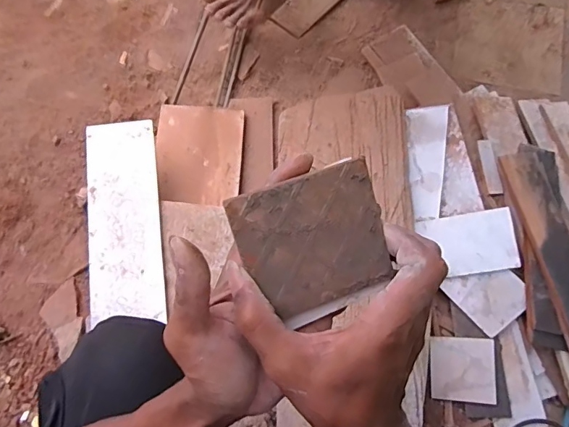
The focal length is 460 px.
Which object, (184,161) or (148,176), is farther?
(184,161)

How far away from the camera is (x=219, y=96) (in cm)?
83.2

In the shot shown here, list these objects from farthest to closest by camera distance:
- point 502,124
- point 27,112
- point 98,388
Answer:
point 27,112
point 502,124
point 98,388

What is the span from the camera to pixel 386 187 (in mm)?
684

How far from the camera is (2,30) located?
873 millimetres

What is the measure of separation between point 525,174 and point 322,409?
0.57 meters

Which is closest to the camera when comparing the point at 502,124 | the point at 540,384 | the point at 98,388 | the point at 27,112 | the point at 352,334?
the point at 352,334

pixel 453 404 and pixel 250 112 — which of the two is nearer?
pixel 453 404

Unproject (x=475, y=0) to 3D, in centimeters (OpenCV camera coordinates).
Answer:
(37.3, -41.5, 89.8)

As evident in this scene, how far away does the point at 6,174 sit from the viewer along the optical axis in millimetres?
810

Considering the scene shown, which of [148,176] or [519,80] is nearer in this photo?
[148,176]

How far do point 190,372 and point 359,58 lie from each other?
0.74 meters

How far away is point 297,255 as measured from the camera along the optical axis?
0.912ft

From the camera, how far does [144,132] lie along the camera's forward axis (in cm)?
69.4

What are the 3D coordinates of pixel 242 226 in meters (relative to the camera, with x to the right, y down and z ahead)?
(-0.024, 0.008, 0.270)

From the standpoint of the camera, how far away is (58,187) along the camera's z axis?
0.80m

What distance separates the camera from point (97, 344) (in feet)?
1.28

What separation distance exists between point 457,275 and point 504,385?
169mm

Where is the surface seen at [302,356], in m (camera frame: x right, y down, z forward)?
(0.010, 0.082, 0.260)

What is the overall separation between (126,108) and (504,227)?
2.196 feet

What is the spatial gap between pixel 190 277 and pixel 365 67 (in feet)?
2.38

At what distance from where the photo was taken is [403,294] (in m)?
0.25

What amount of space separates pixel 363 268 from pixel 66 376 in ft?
0.88
